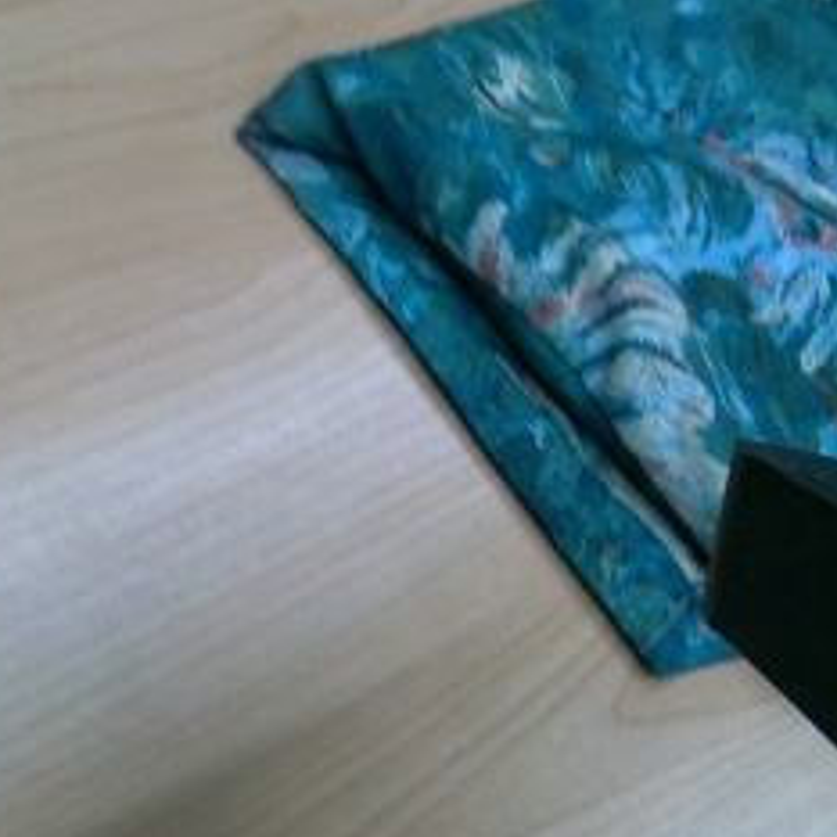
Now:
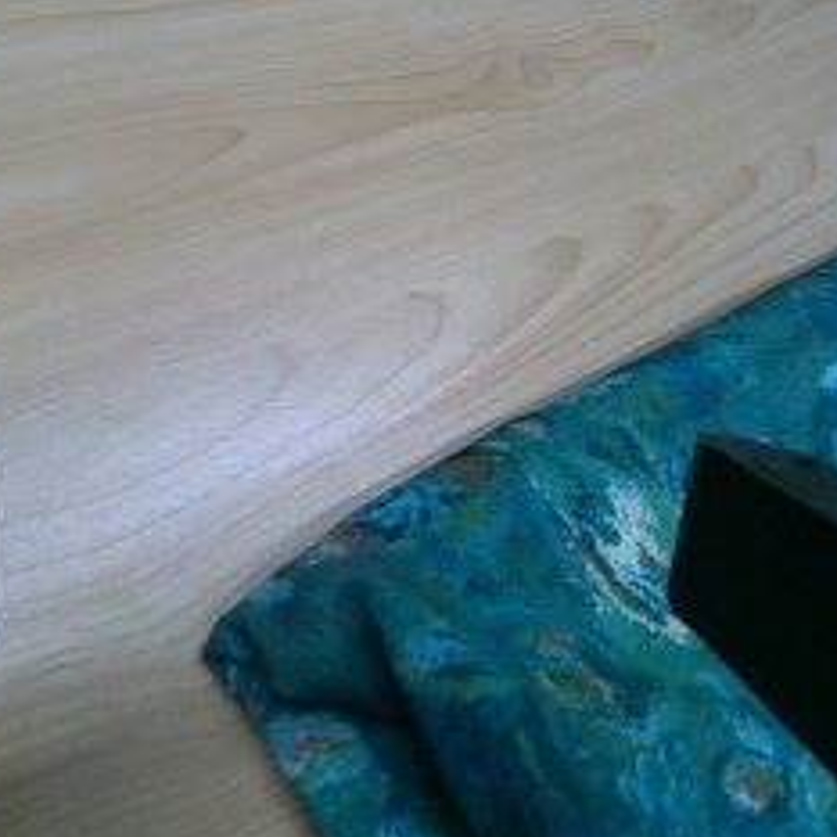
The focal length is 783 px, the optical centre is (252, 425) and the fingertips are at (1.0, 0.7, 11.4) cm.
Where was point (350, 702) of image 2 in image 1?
[317, 145]
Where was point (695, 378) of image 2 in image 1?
[568, 2]
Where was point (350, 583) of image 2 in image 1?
[311, 65]
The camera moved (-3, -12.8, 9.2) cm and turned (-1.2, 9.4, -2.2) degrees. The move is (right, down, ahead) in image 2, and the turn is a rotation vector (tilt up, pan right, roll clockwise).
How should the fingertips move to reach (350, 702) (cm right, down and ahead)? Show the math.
Match in image 1: (317, 145)
Lens distortion: small
Corrected for the turn = (317, 145) rotated by (1.2, -9.4, 2.2) degrees = (199, 127)
Parallax in y = 127 - 702 = -575 px
Pixels from centre = 127 - 425 = -298 px
Depth = (focal length * move down - pixels from centre * move ahead) / parallax = (783 * (-12.8) - (-298) * 9.2) / (-575) = (-10022.4 - (-2741.6)) / (-575) = -7280.8 / (-575) = 12.7 cm
Right of the camera = (x - centre x) * depth / focal length = (350 - 252) * 12.7 / 783 = 1.6 cm
Down from the camera = (y - centre y) * depth / focal length = (702 - 425) * 12.7 / 783 = 4.5 cm
Offset = (right, down, depth) - fingertips = (1.6, 4.5, 12.7) - (1.0, 0.7, 11.4) = (0.6, 3.8, 1.3) cm
Would closing now pinch that exact spot? no
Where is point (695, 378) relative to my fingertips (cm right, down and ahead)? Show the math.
Match in image 1: (568, 2)
Lens distortion: small
Corrected for the turn = (568, 2) rotated by (1.2, -9.4, 2.2) degrees = (445, 13)
Parallax in y = 13 - 378 = -365 px
Pixels from centre = 13 - 425 = -412 px
Depth = (focal length * move down - pixels from centre * move ahead) / parallax = (783 * (-12.8) - (-412) * 9.2) / (-365) = (-10022.4 - (-3790.4)) / (-365) = -6232 / (-365) = 17.1 cm
Right of the camera = (x - centre x) * depth / focal length = (695 - 252) * 17.1 / 783 = 9.7 cm
Down from the camera = (y - centre y) * depth / focal length = (378 - 425) * 17.1 / 783 = -1.0 cm
Offset = (right, down, depth) - fingertips = (9.7, -1.0, 17.1) - (1.0, 0.7, 11.4) = (8.7, -1.7, 5.7) cm
Would closing now pinch that exact spot? no
